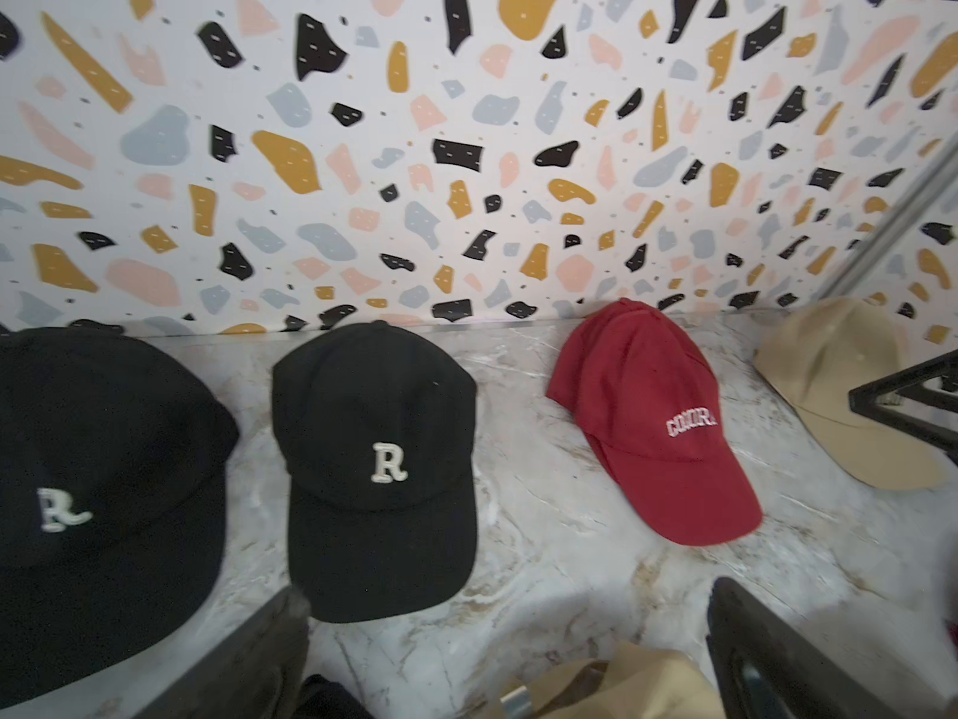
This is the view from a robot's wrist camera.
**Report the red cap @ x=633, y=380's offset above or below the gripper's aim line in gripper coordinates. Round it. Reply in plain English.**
The up/down offset of the red cap @ x=633, y=380 from the tool axis, in gripper coordinates, is 11 cm down.

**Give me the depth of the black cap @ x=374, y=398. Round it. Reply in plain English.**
I'd estimate 33 cm.

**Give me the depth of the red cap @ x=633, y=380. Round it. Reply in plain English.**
I'd estimate 42 cm.

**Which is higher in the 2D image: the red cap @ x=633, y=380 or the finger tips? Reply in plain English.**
The red cap @ x=633, y=380 is higher in the 2D image.

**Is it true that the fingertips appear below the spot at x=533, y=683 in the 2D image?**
No.

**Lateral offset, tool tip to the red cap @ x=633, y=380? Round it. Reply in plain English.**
It's 13 cm to the right.

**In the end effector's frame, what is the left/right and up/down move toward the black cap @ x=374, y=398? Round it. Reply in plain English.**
The in-plane displacement from the gripper axis to the black cap @ x=374, y=398 amounts to 11 cm to the left and 8 cm down.

